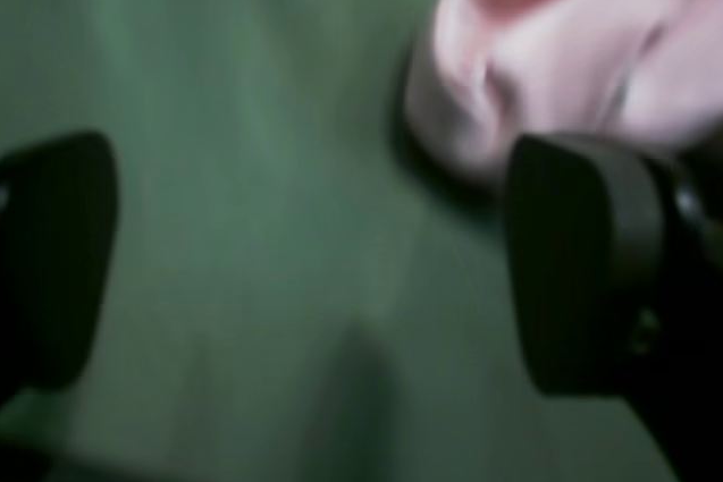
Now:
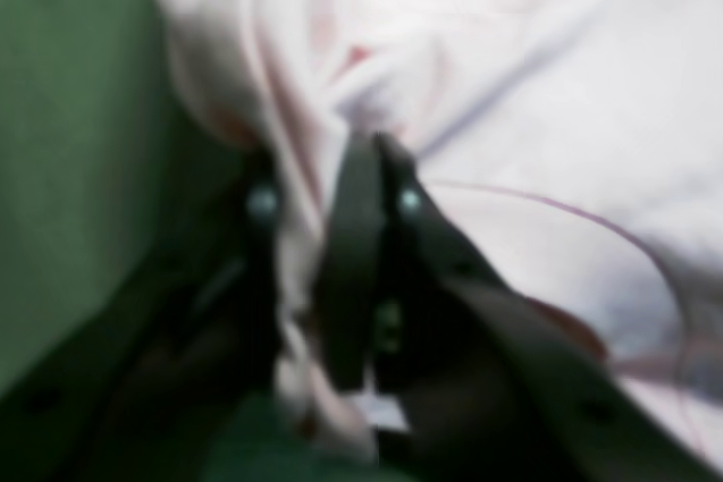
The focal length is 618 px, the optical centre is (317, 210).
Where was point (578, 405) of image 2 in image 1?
on the gripper
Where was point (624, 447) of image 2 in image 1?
on the gripper
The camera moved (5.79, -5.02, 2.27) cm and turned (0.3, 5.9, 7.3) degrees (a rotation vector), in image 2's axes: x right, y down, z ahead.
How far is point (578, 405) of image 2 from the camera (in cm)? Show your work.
Match in image 1: it moves with the camera, so can't triangulate
Depth by eye: about 6.5 cm
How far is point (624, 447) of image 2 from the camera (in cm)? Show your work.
Match in image 1: it moves with the camera, so can't triangulate
Depth by eye: about 6.0 cm
